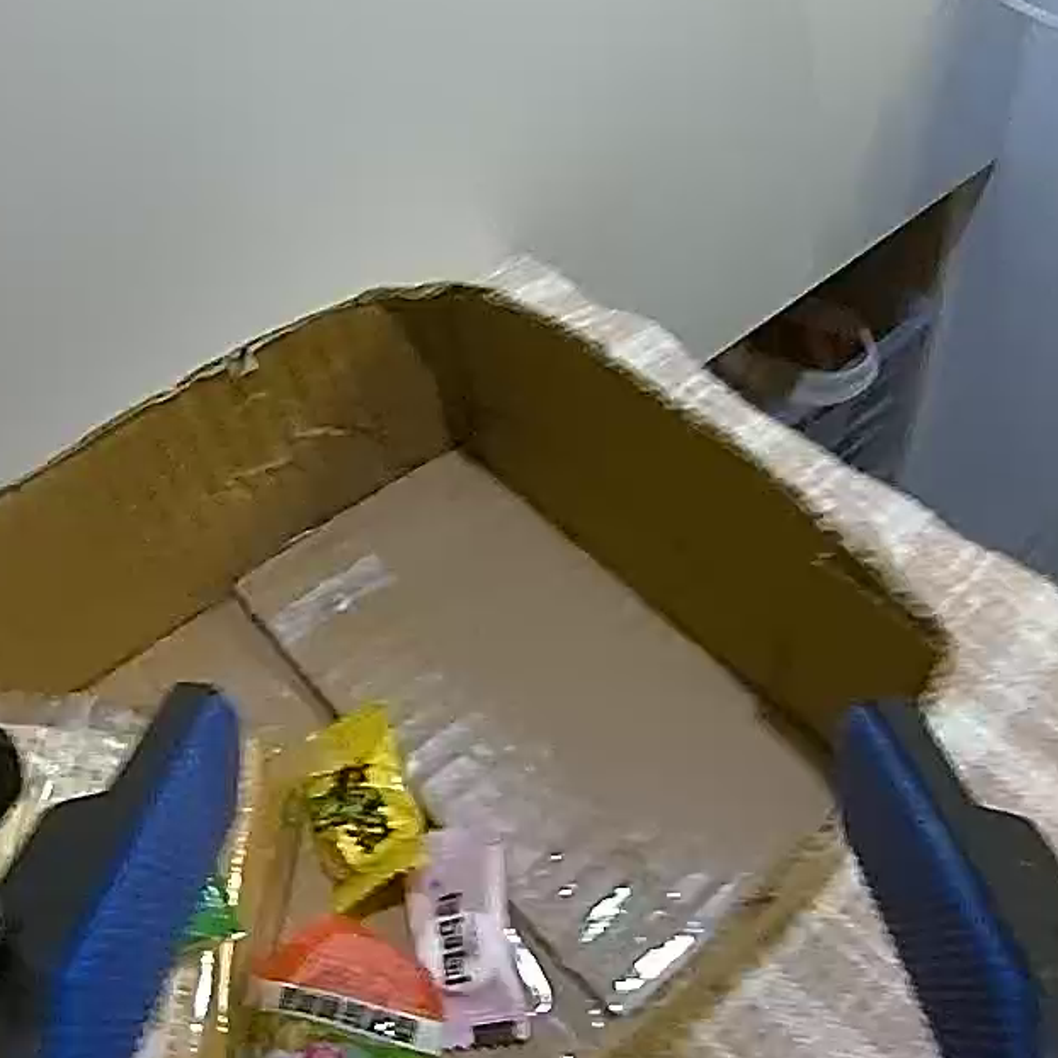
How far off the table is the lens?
It's 22.1cm up.
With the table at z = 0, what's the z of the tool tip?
The drop is 10.3cm.
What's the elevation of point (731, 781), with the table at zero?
Its height is 0.0cm.
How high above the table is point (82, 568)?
It's 3.4cm up.
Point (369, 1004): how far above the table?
Its height is 2.1cm.
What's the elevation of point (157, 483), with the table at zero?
It's 4.2cm up.
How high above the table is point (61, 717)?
It's 4.8cm up.
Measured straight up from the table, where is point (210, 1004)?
It's 3.4cm up.
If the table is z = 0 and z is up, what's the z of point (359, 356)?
It's 4.5cm up.
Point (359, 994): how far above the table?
Its height is 2.0cm.
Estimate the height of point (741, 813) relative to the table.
It's 0.0cm up.
